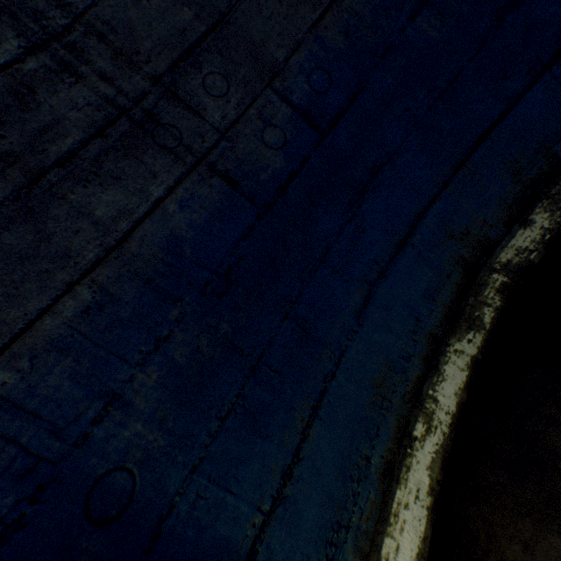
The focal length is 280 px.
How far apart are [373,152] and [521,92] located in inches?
31.2

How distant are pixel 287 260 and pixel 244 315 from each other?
0.31 metres

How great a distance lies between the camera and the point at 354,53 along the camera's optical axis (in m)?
1.32

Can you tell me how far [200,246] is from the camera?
112 centimetres

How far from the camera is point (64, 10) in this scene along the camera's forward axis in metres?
1.07

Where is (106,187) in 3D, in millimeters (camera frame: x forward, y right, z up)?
(1041, -646, 346)

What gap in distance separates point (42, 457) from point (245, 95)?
1486 mm

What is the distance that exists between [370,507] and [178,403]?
2.85 ft

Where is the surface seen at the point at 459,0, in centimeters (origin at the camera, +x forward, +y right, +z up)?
(130, 83, 129)

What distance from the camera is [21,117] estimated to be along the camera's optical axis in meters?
0.98

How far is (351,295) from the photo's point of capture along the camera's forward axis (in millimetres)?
1312

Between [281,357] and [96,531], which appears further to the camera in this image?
[281,357]

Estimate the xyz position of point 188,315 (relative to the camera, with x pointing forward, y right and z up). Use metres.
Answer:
(1.05, -0.34, -0.13)

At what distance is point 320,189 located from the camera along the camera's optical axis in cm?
132

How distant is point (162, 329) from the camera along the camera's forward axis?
3.27 feet

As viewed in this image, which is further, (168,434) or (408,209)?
(408,209)

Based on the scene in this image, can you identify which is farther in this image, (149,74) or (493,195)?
(493,195)

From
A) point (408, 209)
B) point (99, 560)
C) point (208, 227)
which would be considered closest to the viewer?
point (99, 560)

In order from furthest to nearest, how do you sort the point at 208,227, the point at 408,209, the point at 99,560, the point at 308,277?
the point at 408,209 → the point at 308,277 → the point at 208,227 → the point at 99,560

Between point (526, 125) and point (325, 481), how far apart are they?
6.34 ft

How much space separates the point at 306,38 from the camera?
4.23ft

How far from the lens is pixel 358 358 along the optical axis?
126 cm

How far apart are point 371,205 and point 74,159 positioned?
1249 mm
